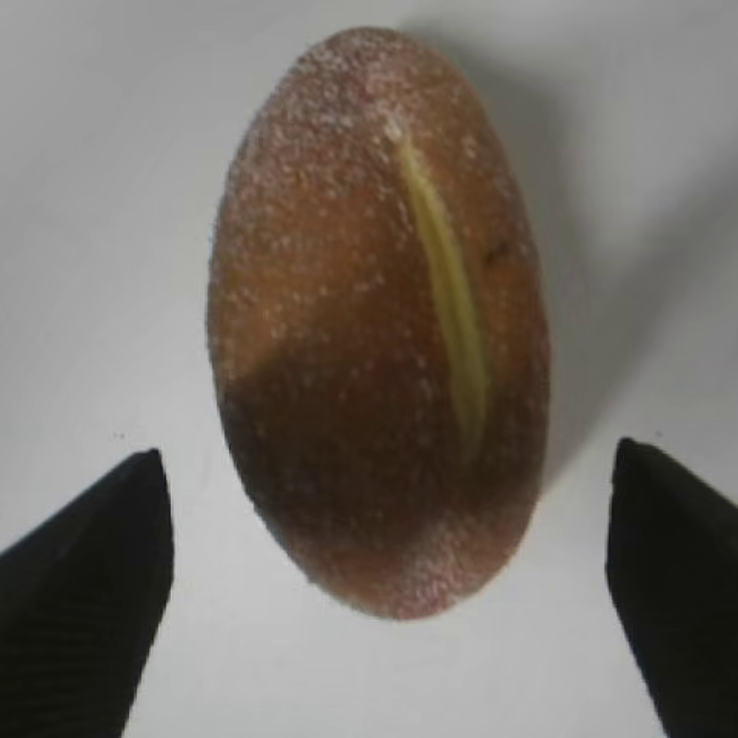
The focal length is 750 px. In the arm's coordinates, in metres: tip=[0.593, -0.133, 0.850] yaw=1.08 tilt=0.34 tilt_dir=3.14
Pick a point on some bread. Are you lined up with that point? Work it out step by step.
Bread: pixel (378, 314)
Spot straight below the gripper: (390, 493)
Offset right in the image ≈ -0.001 m
Offset up in the image ≈ 0.030 m
Image right, in the arm's axes = (cos(yaw), sin(yaw)) = (cos(1.08), sin(1.08)) = (0.471, 0.882)
Image up, in the arm's axes = (-sin(yaw), cos(yaw)) = (-0.882, 0.471)
Move = offset right × image right + offset up × image up = -0.001 × (0.471, 0.882) + 0.030 × (-0.882, 0.471) = (-0.027, 0.013) m
Target = tip + move = (0.593, -0.133) + (-0.027, 0.013) = (0.566, -0.120) m
Distance to move = √((-0.027)² + 0.013²) = 0.030 m
Lined up (within 0.02 m)? 0.030 ≥ 0.02, so no
